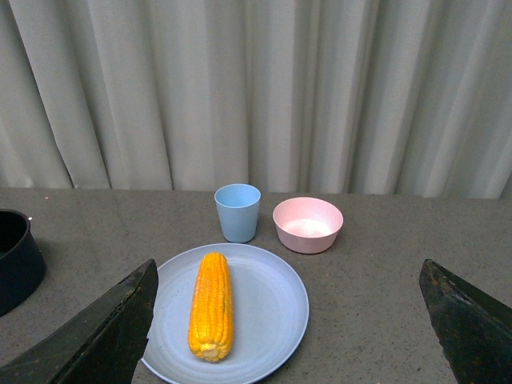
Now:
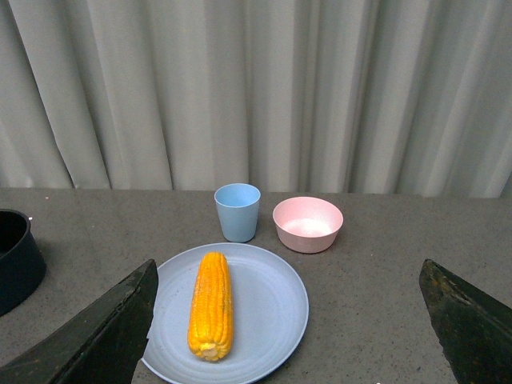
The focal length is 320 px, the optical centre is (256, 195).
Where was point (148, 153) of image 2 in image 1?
[148, 153]
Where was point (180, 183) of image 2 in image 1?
[180, 183]
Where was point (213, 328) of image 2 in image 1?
[213, 328]
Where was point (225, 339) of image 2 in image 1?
[225, 340]
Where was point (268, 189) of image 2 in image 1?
[268, 189]
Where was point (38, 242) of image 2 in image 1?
[38, 243]
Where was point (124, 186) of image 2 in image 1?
[124, 186]
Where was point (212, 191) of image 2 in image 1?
[212, 191]
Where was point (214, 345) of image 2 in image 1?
[214, 345]
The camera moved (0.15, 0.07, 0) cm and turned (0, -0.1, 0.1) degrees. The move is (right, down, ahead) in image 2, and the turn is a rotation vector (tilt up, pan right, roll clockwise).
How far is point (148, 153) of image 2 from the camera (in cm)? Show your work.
Same point in image 1: (148, 153)
Lens distortion: small
With the camera's turn undone = (148, 153) rotated by (0, 0.1, -0.1) degrees = (149, 153)
Parallax in x = 149 - 148 = 1 px, too small to triangulate
Depth by eye ≈ 66.6 cm
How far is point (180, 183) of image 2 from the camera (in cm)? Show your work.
Same point in image 1: (180, 183)
Lens distortion: small
With the camera's turn undone = (180, 183) rotated by (0, 0.1, -0.1) degrees = (181, 183)
Parallax in x = 181 - 180 = 1 px, too small to triangulate
Depth by eye ≈ 72.0 cm
